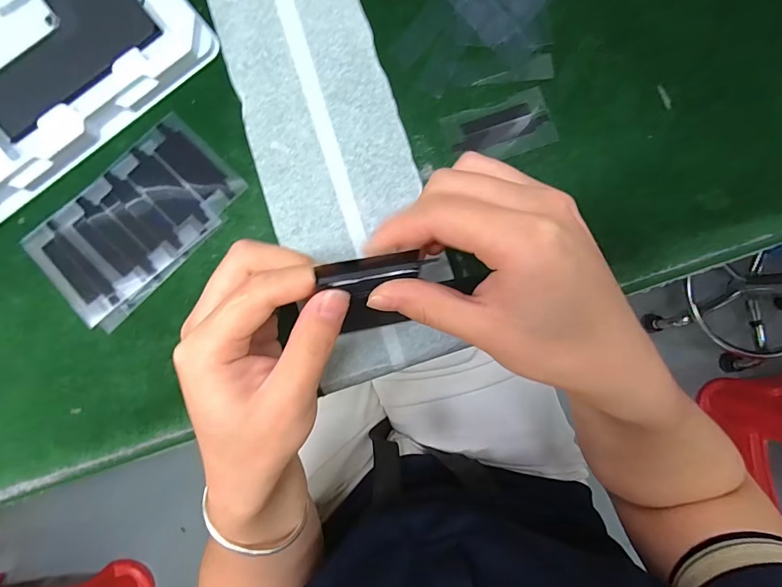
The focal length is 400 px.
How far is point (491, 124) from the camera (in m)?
0.24
